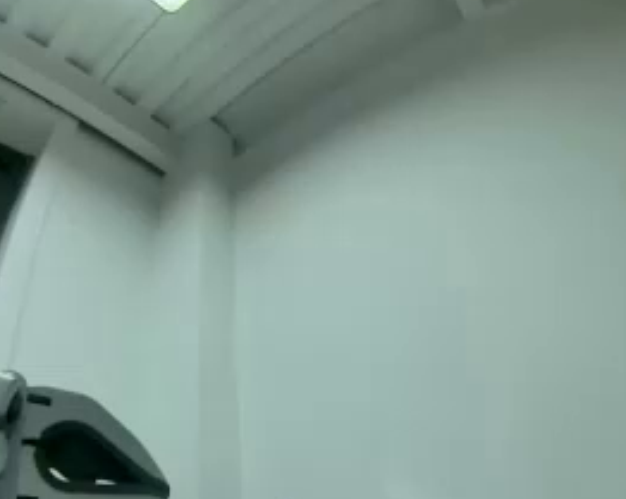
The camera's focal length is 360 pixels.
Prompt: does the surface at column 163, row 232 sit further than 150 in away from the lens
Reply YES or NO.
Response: NO

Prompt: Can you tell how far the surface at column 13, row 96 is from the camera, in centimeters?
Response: Somewhere near 173.0 cm.

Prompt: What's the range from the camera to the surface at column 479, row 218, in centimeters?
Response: 120.2 cm or so.

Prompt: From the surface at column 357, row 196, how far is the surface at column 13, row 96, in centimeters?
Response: Best guess: 200.5 cm.

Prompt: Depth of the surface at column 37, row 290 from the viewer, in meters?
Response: The depth is 1.330 m.

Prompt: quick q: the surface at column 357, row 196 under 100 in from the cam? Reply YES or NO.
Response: YES

